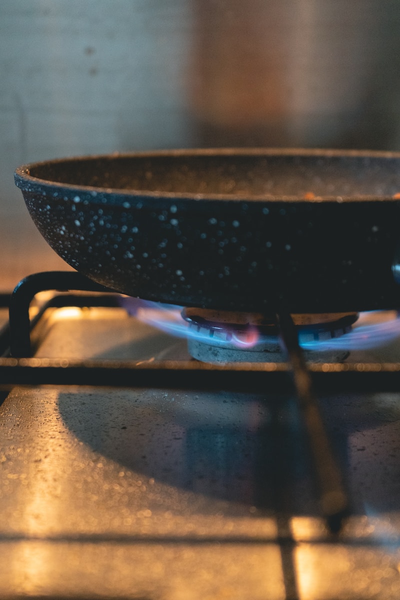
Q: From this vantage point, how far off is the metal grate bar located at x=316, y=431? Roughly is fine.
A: It's about 12in away.
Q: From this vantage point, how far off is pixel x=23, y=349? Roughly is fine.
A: It's about 19in away.
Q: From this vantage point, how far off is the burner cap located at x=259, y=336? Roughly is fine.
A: It's about 17in away.
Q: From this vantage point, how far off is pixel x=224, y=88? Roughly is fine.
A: It's about 23in away.
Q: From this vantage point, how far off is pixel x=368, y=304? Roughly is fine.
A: It's about 15in away.
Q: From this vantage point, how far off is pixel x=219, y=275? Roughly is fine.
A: It's about 14in away.
